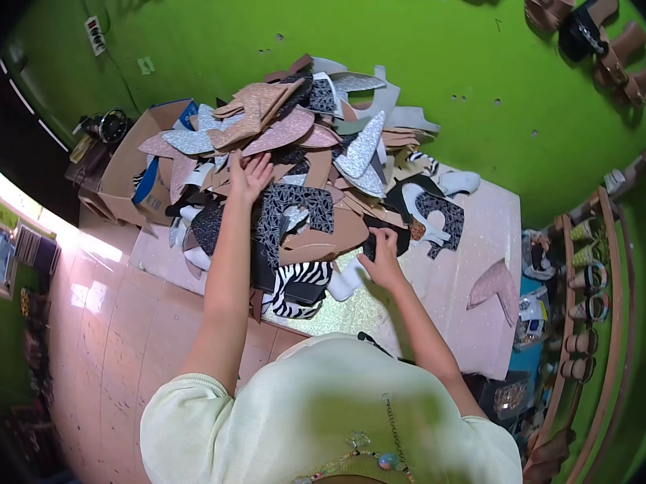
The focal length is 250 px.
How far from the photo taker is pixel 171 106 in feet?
2.27

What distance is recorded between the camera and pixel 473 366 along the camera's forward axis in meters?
0.52

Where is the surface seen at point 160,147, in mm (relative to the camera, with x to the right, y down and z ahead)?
(-429, -247, 517)

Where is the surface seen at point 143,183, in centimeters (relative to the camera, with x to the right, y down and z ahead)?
(-44.8, -14.4, 48.9)

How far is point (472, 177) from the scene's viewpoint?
0.63m

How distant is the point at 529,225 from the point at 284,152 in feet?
2.92

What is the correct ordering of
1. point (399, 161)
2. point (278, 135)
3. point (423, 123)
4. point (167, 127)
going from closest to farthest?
point (278, 135) < point (423, 123) < point (399, 161) < point (167, 127)

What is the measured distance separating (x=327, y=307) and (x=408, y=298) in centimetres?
21.9

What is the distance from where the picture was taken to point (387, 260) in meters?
0.47

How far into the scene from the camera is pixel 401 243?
1.982 ft

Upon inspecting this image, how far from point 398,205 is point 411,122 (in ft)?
0.77

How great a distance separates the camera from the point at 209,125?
23.00 inches

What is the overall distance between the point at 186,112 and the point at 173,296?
1.16m

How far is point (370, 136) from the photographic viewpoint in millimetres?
544

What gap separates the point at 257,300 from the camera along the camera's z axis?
1.841 ft

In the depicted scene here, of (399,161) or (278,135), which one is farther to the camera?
(399,161)

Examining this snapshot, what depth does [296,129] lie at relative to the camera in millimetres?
511

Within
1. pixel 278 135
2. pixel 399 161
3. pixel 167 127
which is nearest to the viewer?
pixel 278 135

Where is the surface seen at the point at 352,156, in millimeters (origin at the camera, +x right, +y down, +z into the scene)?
(69, -202, 561)

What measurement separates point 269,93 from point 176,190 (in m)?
0.34

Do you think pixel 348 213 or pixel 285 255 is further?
pixel 348 213

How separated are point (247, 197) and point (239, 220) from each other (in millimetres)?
49

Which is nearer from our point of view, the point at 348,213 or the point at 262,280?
the point at 262,280
